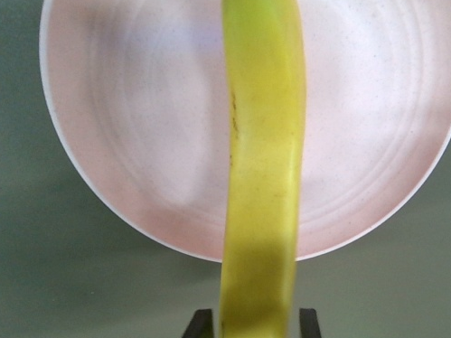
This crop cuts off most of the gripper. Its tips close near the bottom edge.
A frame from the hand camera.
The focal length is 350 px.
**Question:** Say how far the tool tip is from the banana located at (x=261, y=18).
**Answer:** 0.130 metres

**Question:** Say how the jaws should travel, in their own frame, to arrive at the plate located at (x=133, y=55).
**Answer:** 0.056 metres to the left / 0.126 metres up / 0.011 metres forward

